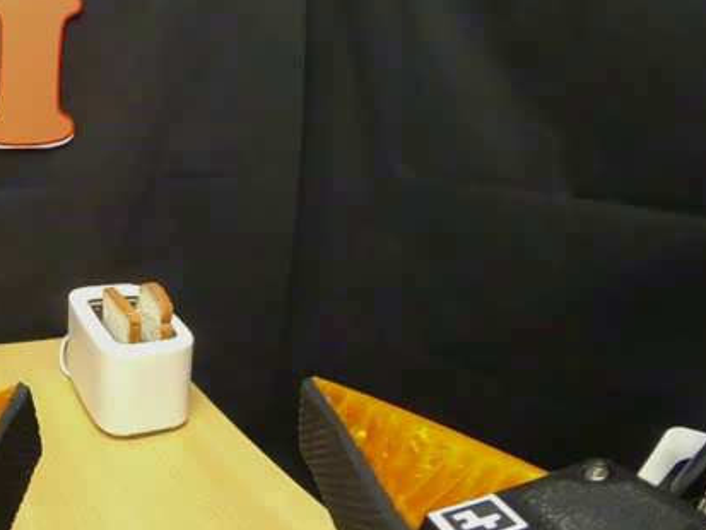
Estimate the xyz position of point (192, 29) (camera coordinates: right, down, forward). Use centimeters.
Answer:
(-26.0, -45.4, 81.9)

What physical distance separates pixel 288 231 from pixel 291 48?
40.5cm

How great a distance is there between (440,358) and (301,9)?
0.772 metres

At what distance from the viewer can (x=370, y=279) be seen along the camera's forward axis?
0.978 metres

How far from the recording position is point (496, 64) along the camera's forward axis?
76.2cm

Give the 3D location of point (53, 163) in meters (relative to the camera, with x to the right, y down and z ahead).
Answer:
(-0.464, -0.172, 0.744)

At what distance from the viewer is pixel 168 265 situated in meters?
0.936

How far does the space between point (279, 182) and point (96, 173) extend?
35.6cm

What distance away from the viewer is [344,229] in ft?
3.274

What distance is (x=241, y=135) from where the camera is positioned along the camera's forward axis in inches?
37.13

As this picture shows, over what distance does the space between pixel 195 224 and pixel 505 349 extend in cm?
58.5

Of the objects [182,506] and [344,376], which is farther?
[344,376]

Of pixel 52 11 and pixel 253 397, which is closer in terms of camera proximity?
pixel 52 11

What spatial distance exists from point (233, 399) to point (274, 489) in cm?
61.7

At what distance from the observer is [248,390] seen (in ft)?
3.809

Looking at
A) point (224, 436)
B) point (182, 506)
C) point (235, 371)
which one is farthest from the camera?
point (235, 371)

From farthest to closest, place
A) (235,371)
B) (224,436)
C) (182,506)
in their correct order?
(235,371) > (224,436) > (182,506)

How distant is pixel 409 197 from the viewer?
2.958 ft

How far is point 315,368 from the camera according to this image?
3.551 feet

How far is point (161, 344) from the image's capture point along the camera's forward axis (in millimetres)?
575

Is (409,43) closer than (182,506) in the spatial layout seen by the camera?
No

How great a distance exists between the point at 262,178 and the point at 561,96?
564 mm

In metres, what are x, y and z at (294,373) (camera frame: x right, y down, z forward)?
(-0.107, 0.256, 1.119)
